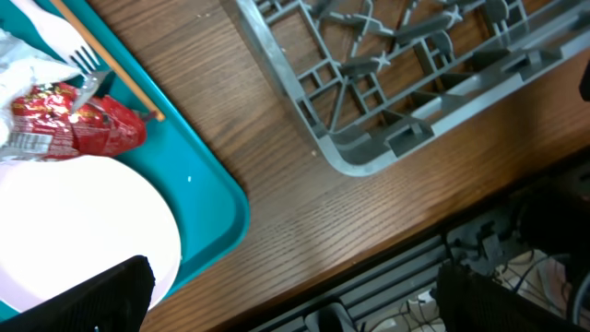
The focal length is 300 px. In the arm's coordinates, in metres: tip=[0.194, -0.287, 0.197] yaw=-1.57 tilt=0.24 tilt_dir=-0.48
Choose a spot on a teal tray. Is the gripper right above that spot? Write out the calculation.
Teal tray: at (175, 161)
Where the gripper would land: (272, 149)
Gap right in the image ≈ -0.092 m
Gap up in the image ≈ -0.010 m
Image right, in the arm's axes = (cos(yaw), sin(yaw)) = (cos(-1.57), sin(-1.57)) = (0.001, -1.000)
Image up, in the arm's axes = (-sin(yaw), cos(yaw)) = (1.000, 0.001)
Move = gap right × image right + gap up × image up = -0.092 × (0.001, -1.000) + (-0.010) × (1.000, 0.001) = (-0.010, 0.092) m
Goal = tip + move = (0.194, -0.287) + (-0.010, 0.092) = (0.184, -0.195) m
Length of the move = √((-0.010)² + 0.092²) = 0.093 m
Lined up (within 0.02 m)? 0.093 ≥ 0.02, so no
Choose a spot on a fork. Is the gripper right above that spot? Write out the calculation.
Fork: at (62, 38)
Where the gripper would land: (272, 149)
Gap right in the image ≈ -0.171 m
Gap up in the image ≈ 0.097 m
Image right, in the arm's axes = (cos(yaw), sin(yaw)) = (cos(-1.57), sin(-1.57)) = (0.001, -1.000)
Image up, in the arm's axes = (-sin(yaw), cos(yaw)) = (1.000, 0.001)
Move = gap right × image right + gap up × image up = -0.171 × (0.001, -1.000) + 0.097 × (1.000, 0.001) = (0.097, 0.171) m
Goal = tip + move = (0.194, -0.287) + (0.097, 0.171) = (0.291, -0.116) m
Length of the move = √(0.097² + 0.171²) = 0.197 m
Lined up (within 0.02 m)? 0.197 ≥ 0.02, so no
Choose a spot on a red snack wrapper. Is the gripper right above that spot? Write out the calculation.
Red snack wrapper: at (56, 135)
Where the gripper would land: (272, 149)
Gap right in the image ≈ -0.181 m
Gap up in the image ≈ 0.020 m
Image right, in the arm's axes = (cos(yaw), sin(yaw)) = (cos(-1.57), sin(-1.57)) = (0.001, -1.000)
Image up, in the arm's axes = (-sin(yaw), cos(yaw)) = (1.000, 0.001)
Move = gap right × image right + gap up × image up = -0.181 × (0.001, -1.000) + 0.020 × (1.000, 0.001) = (0.020, 0.181) m
Goal = tip + move = (0.194, -0.287) + (0.020, 0.181) = (0.214, -0.106) m
Length of the move = √(0.020² + 0.181²) = 0.182 m
Lined up (within 0.02 m)? 0.182 ≥ 0.02, so no
